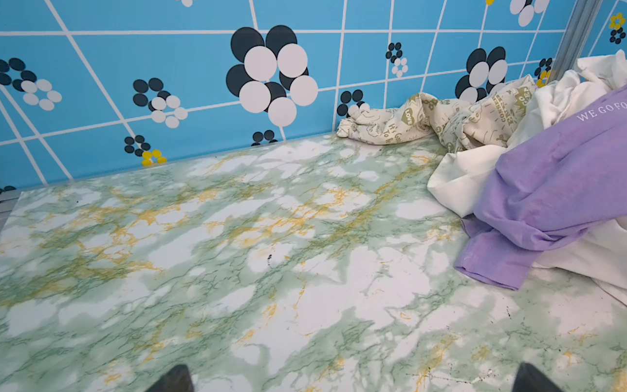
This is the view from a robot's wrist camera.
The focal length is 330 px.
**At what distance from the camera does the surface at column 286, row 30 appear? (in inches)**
22.4 inches

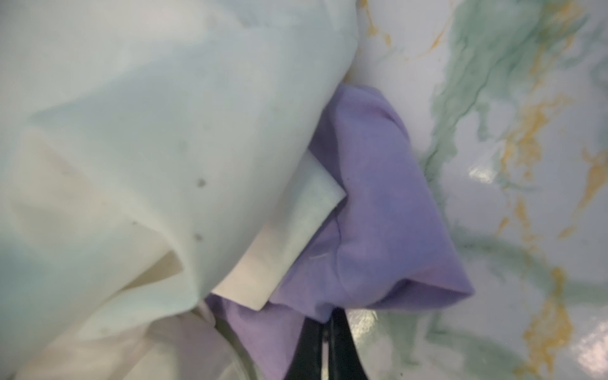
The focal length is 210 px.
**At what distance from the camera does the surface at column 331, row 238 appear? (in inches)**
3.5 inches

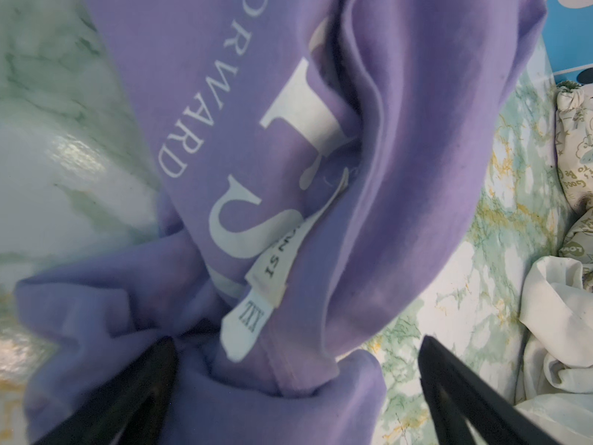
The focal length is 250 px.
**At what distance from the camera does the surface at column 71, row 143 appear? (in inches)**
3.6 inches

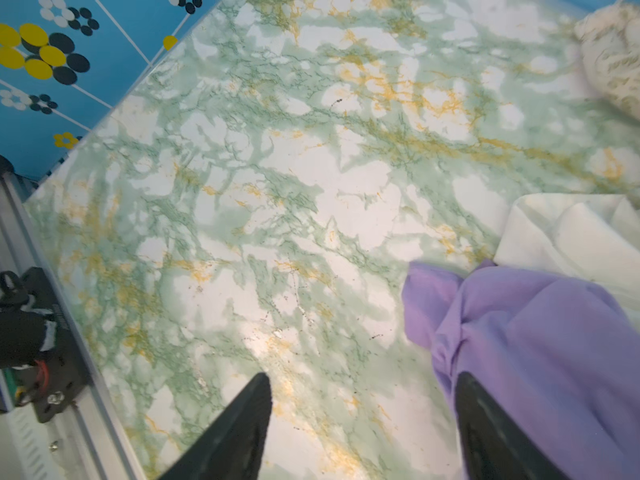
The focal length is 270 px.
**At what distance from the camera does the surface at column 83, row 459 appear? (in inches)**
14.4 inches

